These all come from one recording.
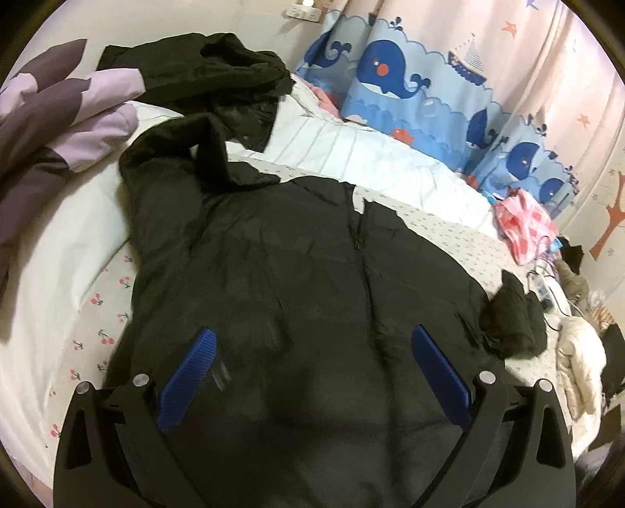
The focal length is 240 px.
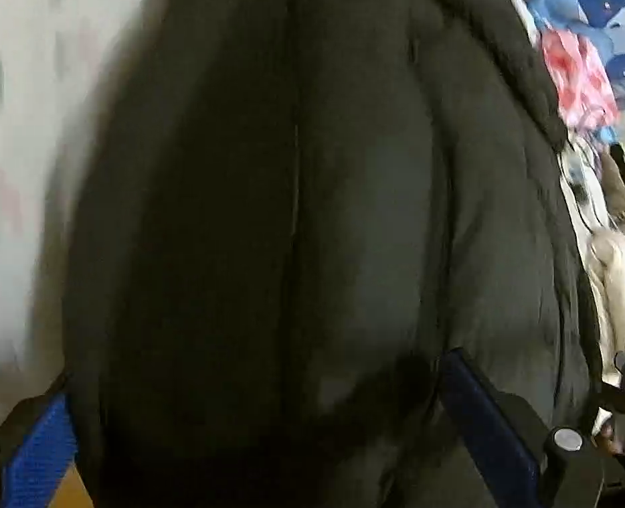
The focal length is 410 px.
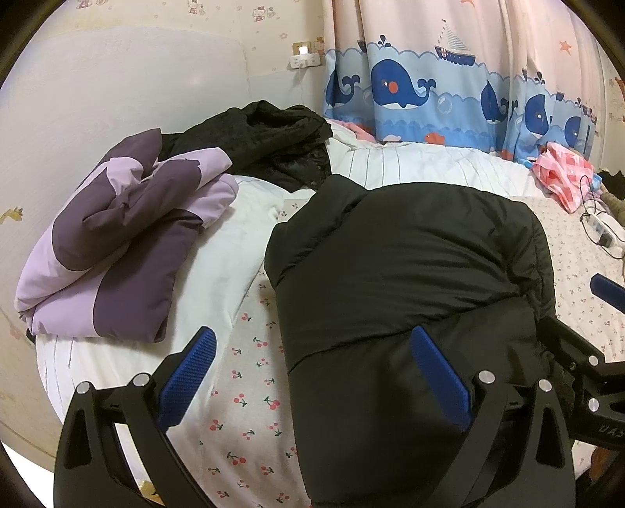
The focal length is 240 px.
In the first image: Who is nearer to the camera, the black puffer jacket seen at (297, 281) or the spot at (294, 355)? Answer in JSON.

{"estimate": "spot at (294, 355)"}

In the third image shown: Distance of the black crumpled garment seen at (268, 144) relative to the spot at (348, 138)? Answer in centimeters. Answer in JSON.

{"estimate_cm": 40.9}

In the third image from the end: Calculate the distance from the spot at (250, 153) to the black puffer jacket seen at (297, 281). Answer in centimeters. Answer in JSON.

{"estimate_cm": 38.5}

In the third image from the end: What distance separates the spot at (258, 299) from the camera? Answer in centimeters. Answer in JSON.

{"estimate_cm": 21.7}

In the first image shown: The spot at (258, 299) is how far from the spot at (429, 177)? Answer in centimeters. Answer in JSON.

{"estimate_cm": 71.0}

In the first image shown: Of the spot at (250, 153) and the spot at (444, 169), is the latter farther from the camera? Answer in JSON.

{"estimate": true}

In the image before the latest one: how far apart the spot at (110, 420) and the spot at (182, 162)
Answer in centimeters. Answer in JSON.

{"estimate_cm": 6.9}

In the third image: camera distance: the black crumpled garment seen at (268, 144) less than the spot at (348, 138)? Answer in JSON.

{"estimate": true}

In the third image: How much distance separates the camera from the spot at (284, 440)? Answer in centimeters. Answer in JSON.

{"estimate_cm": 18.5}

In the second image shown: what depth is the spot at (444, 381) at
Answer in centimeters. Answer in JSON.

{"estimate_cm": 10.4}

